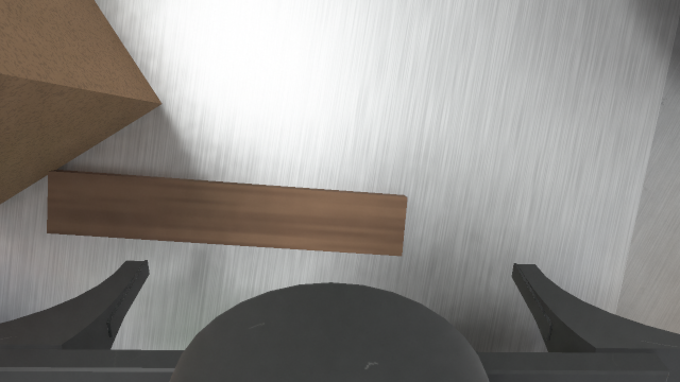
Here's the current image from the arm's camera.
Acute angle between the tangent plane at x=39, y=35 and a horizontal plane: 90°
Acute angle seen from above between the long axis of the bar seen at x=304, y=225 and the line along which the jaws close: 4°
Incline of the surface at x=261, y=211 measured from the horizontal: 0°
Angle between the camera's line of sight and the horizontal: 82°
